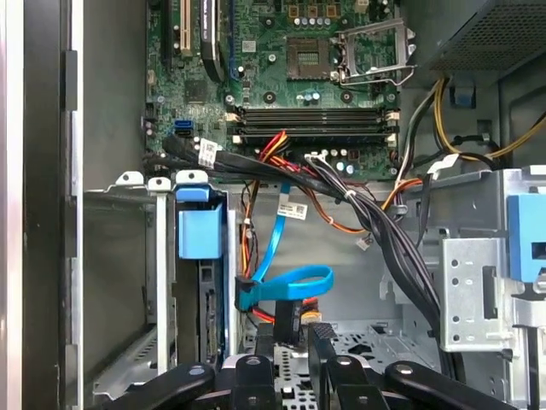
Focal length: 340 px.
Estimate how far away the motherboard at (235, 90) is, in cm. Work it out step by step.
Real size ~ 24.2 cm
Edges: (147, 90), (396, 90)
Size in pixels = 396 - 147 = 249 px
Depth = focal length * real size / size in pixels = 340 * 24.2 / 249 = 33.0 cm
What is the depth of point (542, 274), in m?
0.17
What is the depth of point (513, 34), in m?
0.24
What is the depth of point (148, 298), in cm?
33.5
